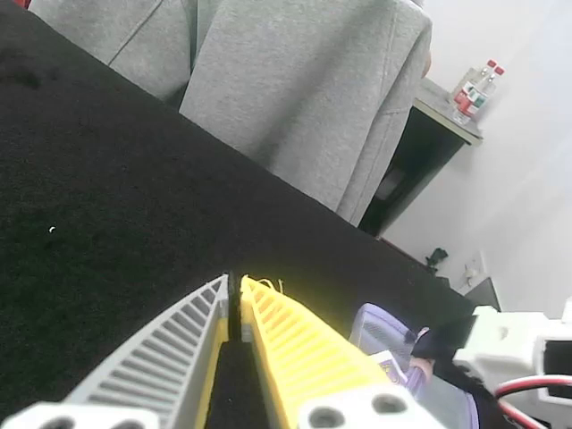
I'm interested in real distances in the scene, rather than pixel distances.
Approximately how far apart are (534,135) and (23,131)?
49.02 inches

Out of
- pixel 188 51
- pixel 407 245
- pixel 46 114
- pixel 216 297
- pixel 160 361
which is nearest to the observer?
pixel 160 361

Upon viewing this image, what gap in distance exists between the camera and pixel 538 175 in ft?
3.484

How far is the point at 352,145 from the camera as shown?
2.010ft

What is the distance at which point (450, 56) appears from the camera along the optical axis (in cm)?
142.3

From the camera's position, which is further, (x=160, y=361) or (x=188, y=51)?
(x=188, y=51)

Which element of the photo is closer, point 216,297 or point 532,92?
point 216,297

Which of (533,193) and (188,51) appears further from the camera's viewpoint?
(533,193)

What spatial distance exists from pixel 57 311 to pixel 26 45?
1.063 feet

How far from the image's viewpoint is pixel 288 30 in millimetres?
544

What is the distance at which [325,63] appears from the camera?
1.855 feet

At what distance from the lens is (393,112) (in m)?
0.600

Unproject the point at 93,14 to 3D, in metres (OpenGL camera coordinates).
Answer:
(-0.261, 0.281, -0.589)

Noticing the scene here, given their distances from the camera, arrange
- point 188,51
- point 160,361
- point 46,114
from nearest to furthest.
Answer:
point 160,361 → point 46,114 → point 188,51

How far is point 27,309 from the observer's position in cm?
23.7

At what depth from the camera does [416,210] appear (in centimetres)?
142.2

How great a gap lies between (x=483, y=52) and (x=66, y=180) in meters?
1.470

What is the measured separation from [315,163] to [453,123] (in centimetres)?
77.3

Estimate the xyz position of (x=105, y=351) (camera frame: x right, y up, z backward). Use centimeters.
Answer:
(-9.9, -8.3, -24.1)

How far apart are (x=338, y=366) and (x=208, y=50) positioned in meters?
0.574

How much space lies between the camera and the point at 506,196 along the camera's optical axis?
1117 millimetres

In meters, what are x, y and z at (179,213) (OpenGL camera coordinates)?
(-0.083, -0.003, -0.354)

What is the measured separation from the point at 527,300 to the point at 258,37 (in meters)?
0.779
